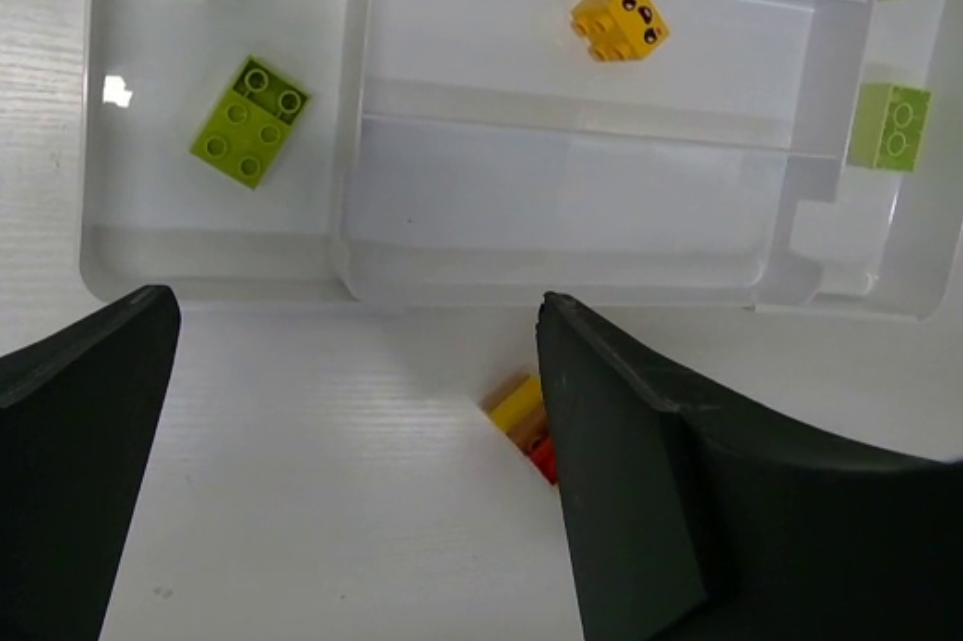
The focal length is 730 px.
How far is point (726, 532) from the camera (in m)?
0.07
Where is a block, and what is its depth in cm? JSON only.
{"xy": [243, 134], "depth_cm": 30.3}
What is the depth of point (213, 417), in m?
0.34
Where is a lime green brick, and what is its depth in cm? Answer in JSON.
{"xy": [889, 113], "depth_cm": 40.0}
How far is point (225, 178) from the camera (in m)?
0.32
